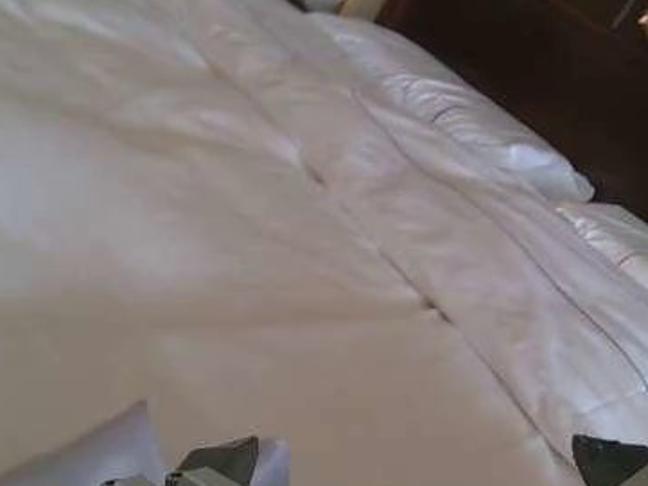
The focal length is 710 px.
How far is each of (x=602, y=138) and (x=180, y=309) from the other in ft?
4.953

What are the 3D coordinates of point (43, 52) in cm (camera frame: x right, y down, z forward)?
(-32.2, -21.9, 85.9)

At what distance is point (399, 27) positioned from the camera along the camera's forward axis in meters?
2.277

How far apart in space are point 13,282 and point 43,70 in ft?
1.267

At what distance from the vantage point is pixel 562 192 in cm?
172.9

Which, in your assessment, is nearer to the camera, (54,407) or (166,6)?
(54,407)

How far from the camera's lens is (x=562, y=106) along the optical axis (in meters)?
1.867

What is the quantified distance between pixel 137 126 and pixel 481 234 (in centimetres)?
43.2

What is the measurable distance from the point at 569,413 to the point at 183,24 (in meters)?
0.945

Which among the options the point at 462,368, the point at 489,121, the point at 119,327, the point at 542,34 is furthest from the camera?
the point at 542,34

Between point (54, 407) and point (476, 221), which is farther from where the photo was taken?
point (476, 221)

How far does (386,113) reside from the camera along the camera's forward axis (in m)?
1.170

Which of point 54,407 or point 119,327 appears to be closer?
point 54,407

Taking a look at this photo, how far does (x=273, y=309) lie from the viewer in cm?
62.0

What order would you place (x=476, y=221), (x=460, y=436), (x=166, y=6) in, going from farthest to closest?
(x=166, y=6)
(x=476, y=221)
(x=460, y=436)

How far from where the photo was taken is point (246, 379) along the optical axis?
0.523m

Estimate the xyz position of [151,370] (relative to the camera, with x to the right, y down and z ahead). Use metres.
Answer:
(-0.116, 0.087, 0.486)

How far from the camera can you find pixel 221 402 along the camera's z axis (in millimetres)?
492

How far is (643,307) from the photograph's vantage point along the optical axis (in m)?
0.939

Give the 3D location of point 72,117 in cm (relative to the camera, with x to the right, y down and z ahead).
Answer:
(-25.0, -12.5, 73.9)

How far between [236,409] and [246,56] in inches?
31.19

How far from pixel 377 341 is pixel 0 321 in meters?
0.320

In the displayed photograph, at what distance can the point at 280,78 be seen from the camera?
1.115 m
